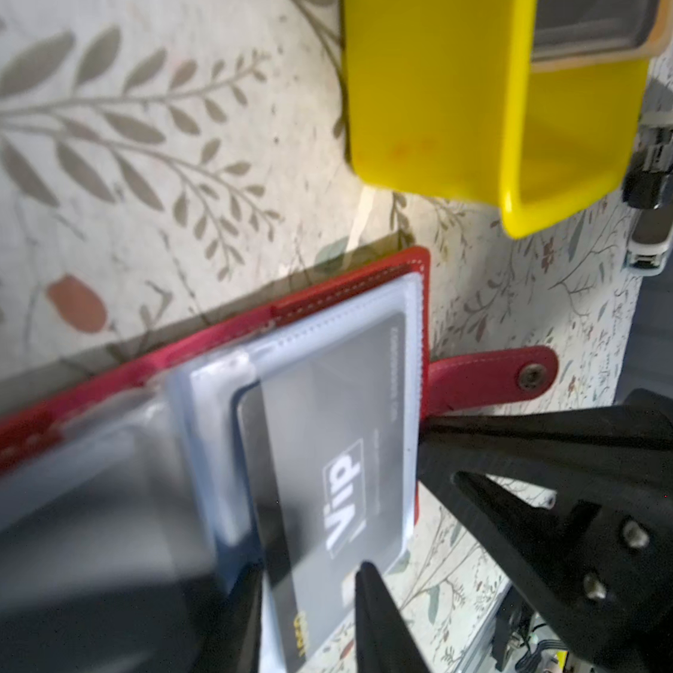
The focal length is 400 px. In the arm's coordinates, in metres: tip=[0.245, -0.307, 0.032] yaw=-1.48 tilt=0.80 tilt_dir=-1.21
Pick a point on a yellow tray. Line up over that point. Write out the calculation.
Yellow tray: pixel (463, 126)
Spot straight below the gripper: (289, 573)
Error right in the picture ≈ 0.016 m
Error up in the picture ≈ 0.091 m
Picture right, in the arm's axes = (cos(yaw), sin(yaw)) = (cos(-1.48), sin(-1.48)) = (0.091, -0.996)
Picture up, in the arm's axes = (-sin(yaw), cos(yaw)) = (0.996, 0.091)
Move = error right × picture right + error up × picture up = 0.016 × (0.091, -0.996) + 0.091 × (0.996, 0.091) = (0.092, -0.008) m
Goal = tip + move = (0.245, -0.307) + (0.092, -0.008) = (0.337, -0.315) m
Length of the move = √(0.092² + (-0.008)²) = 0.092 m
Lined up to begin with (within 0.02 m)? 0.092 ≥ 0.02, so no
